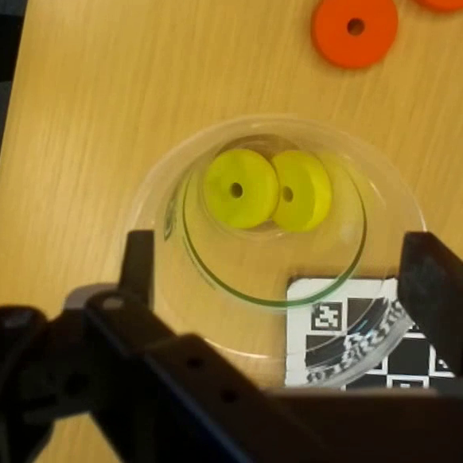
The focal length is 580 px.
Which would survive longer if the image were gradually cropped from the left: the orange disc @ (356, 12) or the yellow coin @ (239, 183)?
the orange disc
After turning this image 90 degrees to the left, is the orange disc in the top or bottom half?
top
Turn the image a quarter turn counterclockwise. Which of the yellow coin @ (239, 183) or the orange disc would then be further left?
the orange disc
